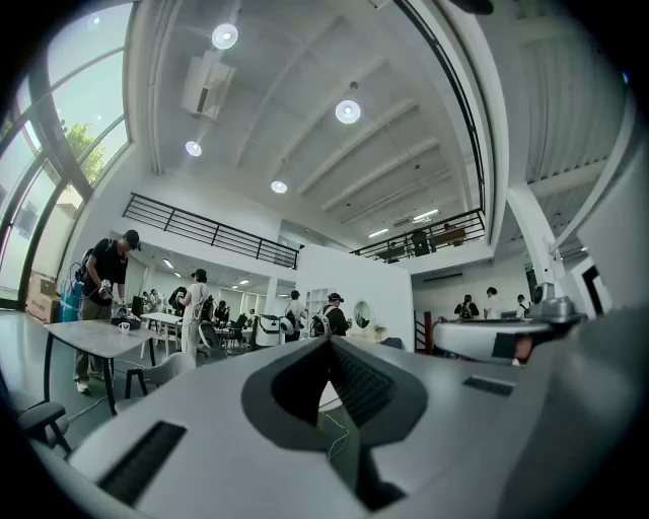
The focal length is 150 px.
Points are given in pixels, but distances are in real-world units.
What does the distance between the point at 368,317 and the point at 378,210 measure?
5704 mm

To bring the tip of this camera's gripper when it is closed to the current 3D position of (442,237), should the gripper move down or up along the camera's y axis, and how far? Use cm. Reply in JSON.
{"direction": "up", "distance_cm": 71.3}

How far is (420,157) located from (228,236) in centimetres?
732.9

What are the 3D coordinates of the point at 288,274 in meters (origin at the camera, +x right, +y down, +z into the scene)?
(-1.313, 0.499, 5.496)

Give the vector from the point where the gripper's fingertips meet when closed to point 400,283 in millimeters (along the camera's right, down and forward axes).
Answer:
(1459, 388, 2662)

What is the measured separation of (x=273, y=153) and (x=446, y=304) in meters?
7.55

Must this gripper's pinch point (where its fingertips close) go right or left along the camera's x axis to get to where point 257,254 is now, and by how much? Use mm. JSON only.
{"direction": "left", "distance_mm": 2336}

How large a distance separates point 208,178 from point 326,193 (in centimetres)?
483.5

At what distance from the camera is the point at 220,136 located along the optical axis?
3673mm

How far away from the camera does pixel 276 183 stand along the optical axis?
458.4cm

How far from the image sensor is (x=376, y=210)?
22.959 ft

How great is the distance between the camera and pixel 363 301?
3.27 metres

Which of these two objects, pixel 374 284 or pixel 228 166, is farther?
pixel 228 166

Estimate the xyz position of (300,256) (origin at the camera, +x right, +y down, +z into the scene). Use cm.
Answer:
(-89.6, -13.8, 572.2)

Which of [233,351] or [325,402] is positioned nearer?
[325,402]

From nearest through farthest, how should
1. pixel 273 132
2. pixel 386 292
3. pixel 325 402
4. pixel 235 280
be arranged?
pixel 325 402, pixel 386 292, pixel 273 132, pixel 235 280

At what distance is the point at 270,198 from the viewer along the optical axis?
5.85 m

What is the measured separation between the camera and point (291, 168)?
17.936ft

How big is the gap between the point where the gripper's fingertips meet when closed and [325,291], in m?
3.95

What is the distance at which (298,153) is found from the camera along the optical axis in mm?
4859

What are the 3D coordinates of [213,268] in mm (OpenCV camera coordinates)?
(-3821, 259, 4601)

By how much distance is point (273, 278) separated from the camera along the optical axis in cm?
510.3

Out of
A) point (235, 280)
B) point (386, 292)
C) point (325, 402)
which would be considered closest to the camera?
point (325, 402)

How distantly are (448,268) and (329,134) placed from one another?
17.840ft

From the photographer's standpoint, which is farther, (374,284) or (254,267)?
(254,267)

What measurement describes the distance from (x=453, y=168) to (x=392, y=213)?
347.4 centimetres

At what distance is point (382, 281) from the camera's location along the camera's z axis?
306.0 centimetres
